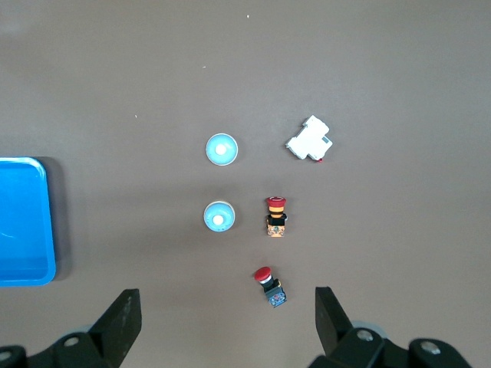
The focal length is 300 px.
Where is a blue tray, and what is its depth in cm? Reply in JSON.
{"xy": [28, 264], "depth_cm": 62.6}
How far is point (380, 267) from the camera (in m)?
0.631
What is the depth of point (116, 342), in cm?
12.2
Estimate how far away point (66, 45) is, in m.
0.574
